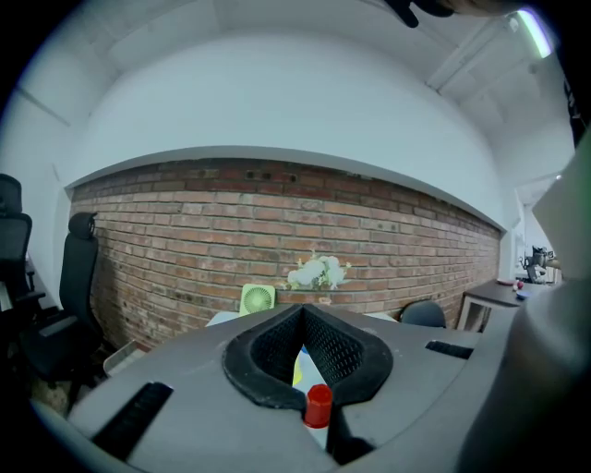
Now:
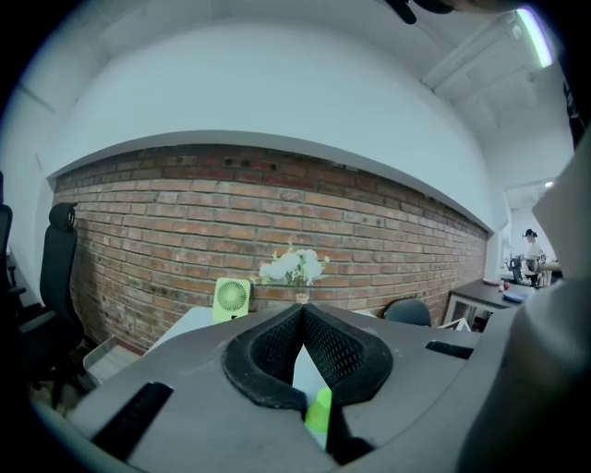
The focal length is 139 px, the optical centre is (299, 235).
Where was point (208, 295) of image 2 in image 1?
[233, 300]
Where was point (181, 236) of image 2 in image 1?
[207, 245]
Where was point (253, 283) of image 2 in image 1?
[278, 288]
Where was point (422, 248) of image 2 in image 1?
[436, 251]
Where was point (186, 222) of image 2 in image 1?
[211, 232]
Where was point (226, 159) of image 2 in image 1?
[248, 172]
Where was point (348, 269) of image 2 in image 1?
[366, 273]
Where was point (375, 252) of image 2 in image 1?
[391, 257]
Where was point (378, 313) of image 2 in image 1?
[394, 316]
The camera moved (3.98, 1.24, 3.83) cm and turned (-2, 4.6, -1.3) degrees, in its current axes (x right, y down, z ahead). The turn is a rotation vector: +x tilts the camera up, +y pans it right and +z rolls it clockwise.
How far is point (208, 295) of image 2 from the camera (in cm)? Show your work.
Match in image 1: (233, 300)
Lens distortion: too large to triangulate
Estimated depth ≈ 49.1 cm
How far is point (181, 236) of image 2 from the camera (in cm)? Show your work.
Match in image 1: (207, 245)
Lens distortion: too large to triangulate
Estimated depth ≈ 47.6 cm
